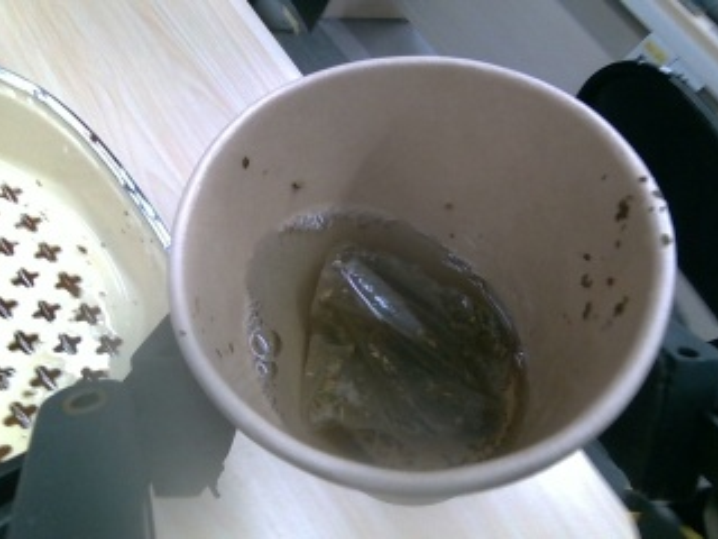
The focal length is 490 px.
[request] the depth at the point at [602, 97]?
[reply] ~75.6 centimeters
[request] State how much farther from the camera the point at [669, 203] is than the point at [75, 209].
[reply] ~54.2 centimeters
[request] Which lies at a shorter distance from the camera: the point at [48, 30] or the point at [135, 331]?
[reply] The point at [135, 331]
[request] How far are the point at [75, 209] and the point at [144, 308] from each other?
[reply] ~4.3 centimeters
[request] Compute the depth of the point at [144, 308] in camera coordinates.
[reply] ~15.6 centimeters
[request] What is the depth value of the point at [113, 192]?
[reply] ~15.3 centimeters
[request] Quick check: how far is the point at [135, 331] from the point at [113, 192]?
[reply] ~4.5 centimeters
